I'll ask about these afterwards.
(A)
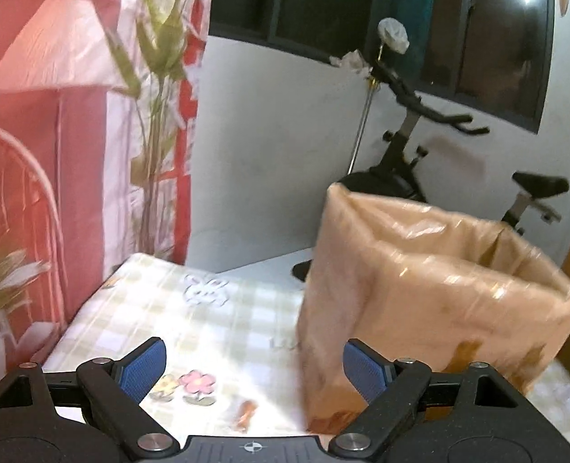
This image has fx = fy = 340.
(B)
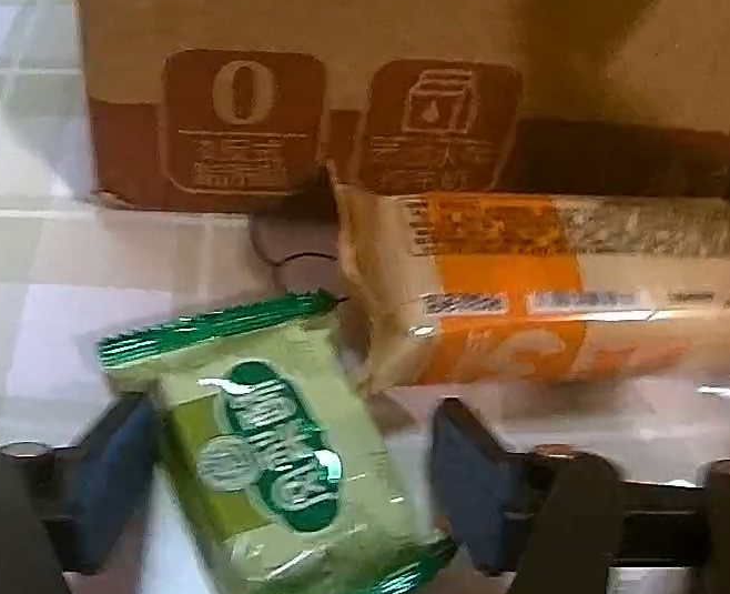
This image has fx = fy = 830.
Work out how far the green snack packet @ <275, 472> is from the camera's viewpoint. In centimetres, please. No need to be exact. about 14cm
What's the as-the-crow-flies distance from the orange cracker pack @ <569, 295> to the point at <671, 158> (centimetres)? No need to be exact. about 6cm
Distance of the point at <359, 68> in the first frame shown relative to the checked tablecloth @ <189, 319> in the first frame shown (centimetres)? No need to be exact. about 160cm
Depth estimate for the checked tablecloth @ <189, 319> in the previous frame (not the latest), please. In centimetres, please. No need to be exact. about 45cm
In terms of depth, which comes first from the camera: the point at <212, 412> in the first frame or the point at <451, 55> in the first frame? the point at <212, 412> in the first frame
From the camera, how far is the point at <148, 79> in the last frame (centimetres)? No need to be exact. about 17cm
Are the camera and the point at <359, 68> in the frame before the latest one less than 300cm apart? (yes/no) yes
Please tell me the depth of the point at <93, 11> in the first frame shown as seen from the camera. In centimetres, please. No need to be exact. about 31cm
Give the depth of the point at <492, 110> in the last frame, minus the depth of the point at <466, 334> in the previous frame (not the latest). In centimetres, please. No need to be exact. -7cm
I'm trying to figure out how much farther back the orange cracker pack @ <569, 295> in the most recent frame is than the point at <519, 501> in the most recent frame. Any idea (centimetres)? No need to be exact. about 7cm
